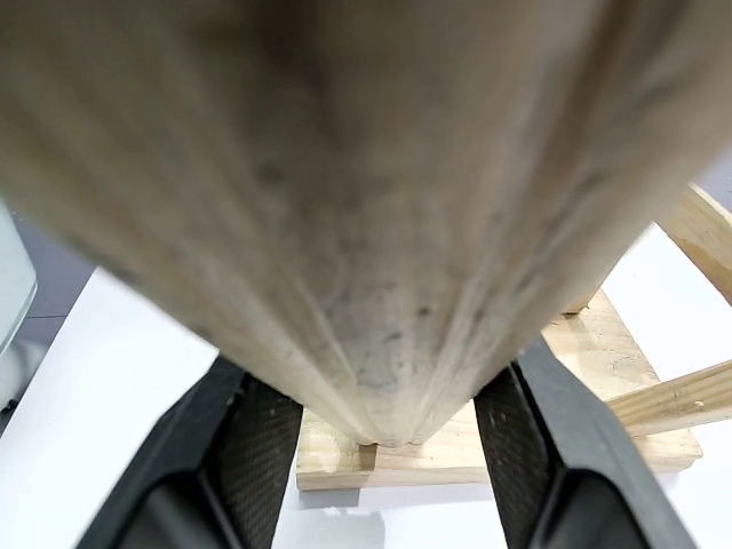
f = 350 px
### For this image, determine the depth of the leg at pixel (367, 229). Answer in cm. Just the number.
4.0

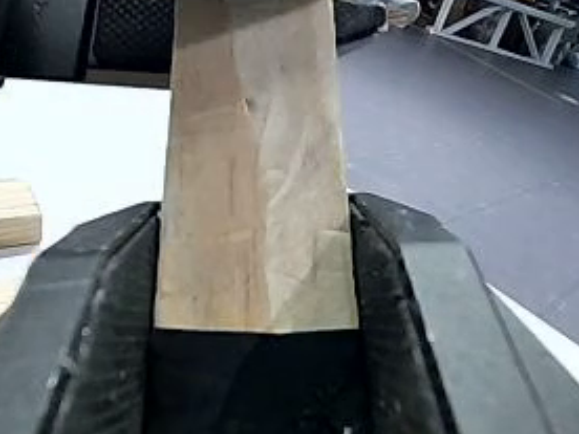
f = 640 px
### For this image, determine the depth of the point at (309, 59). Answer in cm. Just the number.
10.3

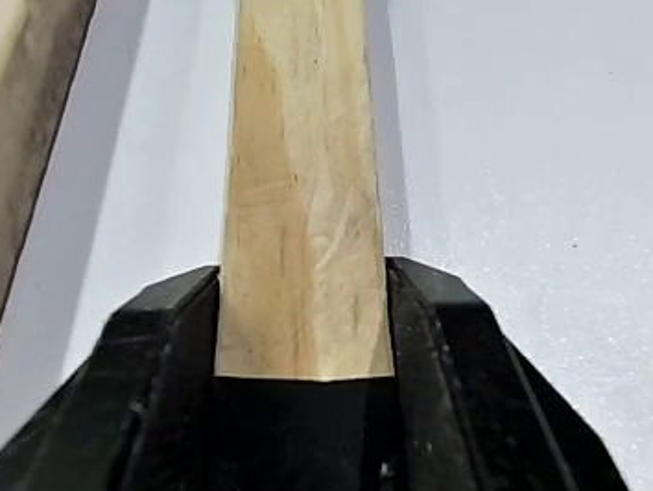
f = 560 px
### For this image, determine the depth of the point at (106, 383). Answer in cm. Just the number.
6.3

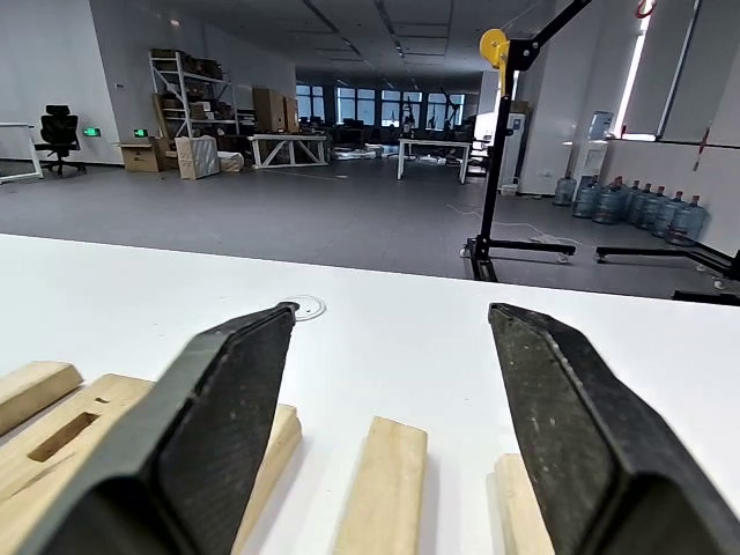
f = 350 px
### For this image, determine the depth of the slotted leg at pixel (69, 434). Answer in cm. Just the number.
20.1

